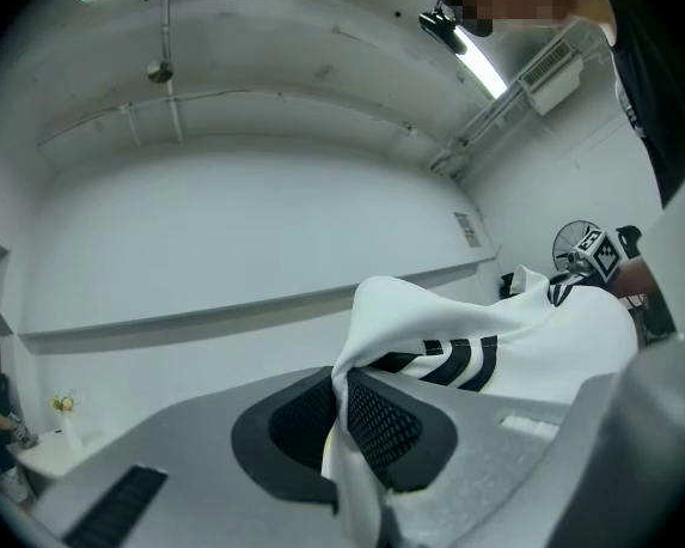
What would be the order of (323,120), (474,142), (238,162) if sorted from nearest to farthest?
(238,162) < (323,120) < (474,142)

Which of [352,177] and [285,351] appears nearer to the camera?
[285,351]

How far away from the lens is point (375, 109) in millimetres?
1523

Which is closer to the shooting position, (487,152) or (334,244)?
(334,244)

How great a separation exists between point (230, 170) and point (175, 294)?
103.0 centimetres

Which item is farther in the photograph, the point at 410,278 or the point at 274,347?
the point at 410,278

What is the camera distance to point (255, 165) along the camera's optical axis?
1.291 metres

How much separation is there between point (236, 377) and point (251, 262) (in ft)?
2.388

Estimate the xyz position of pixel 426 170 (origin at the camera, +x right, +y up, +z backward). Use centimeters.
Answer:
(125.0, 154.4, -233.7)

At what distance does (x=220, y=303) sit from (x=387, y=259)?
1.257 m

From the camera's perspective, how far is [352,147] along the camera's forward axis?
1.835 m

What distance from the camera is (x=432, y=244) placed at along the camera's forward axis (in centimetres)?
177.6

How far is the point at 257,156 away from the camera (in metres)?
1.331

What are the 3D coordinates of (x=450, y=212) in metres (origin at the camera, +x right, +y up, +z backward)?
(1.463, 0.837, -2.176)

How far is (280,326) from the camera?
112.1cm

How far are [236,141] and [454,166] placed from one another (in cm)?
310.8

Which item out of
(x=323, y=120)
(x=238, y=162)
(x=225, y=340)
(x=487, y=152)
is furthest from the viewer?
(x=487, y=152)

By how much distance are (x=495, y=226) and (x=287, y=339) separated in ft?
10.880

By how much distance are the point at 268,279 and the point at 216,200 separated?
716 millimetres

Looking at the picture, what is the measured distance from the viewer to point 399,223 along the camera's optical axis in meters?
1.683

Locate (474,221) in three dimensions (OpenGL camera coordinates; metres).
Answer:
(2.068, 0.817, -2.419)

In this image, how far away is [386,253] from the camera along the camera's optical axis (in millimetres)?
1494

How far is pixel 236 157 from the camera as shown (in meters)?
1.249
